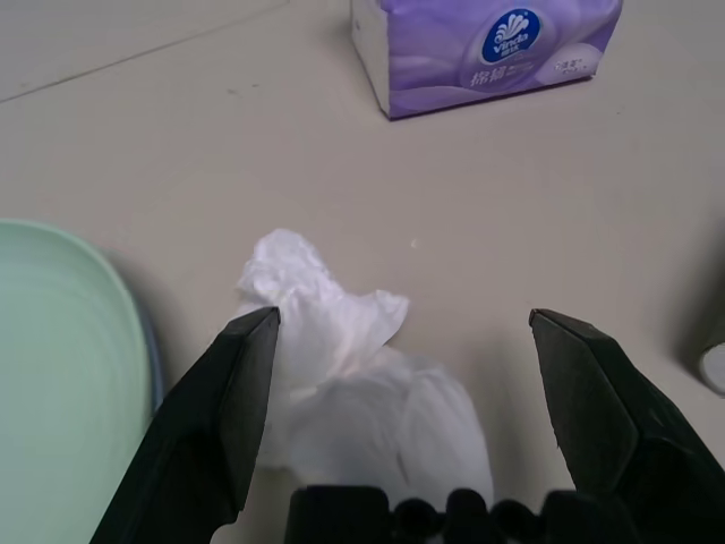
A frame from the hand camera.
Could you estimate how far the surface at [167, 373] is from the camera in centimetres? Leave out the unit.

16.7

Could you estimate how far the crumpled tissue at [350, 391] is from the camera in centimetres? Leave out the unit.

13.8

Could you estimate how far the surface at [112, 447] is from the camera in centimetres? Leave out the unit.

14.1

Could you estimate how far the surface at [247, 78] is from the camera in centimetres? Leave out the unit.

27.0

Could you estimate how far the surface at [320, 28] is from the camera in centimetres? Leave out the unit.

29.6

